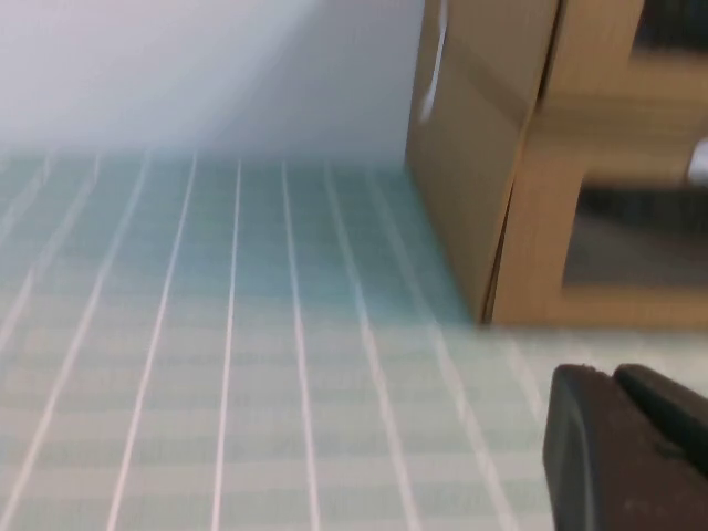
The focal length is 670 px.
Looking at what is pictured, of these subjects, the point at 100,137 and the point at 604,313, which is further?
the point at 100,137

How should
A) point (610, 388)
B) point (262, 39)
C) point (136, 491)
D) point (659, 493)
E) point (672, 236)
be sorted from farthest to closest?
point (262, 39) → point (672, 236) → point (136, 491) → point (610, 388) → point (659, 493)

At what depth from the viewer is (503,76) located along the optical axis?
1.501 ft

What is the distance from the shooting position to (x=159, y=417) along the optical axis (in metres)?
0.40

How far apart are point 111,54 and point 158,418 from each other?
1.524ft

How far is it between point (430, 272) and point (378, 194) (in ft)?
0.62

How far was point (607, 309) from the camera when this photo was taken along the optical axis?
489 mm

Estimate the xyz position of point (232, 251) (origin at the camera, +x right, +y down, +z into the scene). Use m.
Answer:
(-0.109, -0.018, 0.597)

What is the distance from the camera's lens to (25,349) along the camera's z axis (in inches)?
17.63

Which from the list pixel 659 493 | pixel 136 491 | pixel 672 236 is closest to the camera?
pixel 659 493

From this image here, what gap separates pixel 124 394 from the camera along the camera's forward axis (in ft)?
1.36

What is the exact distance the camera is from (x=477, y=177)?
19.60 inches

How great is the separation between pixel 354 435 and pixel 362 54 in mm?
466

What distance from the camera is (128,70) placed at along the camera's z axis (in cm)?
71.8

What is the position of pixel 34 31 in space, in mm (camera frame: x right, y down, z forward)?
(-327, -246, 691)

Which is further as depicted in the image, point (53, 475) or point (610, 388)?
point (53, 475)

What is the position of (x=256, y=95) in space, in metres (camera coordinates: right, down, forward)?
(-0.110, -0.194, 0.742)

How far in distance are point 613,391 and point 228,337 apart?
15.48 inches

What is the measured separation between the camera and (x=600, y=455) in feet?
0.28

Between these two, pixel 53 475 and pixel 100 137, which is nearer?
pixel 53 475

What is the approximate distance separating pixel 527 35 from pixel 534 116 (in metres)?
0.05

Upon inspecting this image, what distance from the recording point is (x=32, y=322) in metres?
0.48

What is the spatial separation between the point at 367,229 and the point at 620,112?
11.49 inches
